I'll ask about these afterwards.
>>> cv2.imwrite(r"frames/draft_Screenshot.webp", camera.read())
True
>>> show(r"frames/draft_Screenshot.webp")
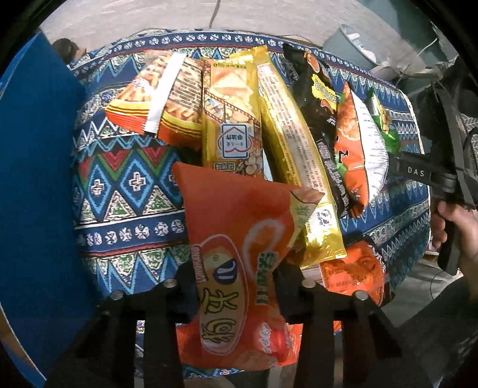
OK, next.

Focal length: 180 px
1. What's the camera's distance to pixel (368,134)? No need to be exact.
Roughly 6 inches.
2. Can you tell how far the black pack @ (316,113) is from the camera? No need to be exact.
Looks like 7 inches.
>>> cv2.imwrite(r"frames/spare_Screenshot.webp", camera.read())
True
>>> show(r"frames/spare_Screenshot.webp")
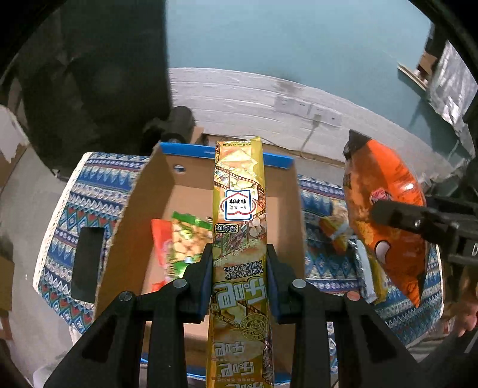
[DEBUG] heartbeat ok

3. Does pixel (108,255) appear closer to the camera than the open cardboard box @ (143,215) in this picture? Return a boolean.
True
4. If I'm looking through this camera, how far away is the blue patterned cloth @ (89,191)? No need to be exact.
About 13 inches.
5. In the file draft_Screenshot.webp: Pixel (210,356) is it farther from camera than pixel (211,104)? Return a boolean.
False
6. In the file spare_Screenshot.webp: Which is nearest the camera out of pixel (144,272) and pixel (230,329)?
It looks like pixel (230,329) is nearer.
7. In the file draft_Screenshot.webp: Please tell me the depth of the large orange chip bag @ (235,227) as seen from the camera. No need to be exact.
It's 4 inches away.
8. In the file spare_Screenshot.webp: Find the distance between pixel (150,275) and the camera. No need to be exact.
Close to 10 inches.
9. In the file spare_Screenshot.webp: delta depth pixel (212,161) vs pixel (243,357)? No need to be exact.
by 9 inches
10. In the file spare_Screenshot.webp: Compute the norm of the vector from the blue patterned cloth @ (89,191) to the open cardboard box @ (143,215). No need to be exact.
About 9 inches, straight-line.
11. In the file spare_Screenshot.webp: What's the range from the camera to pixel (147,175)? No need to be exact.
10 inches.
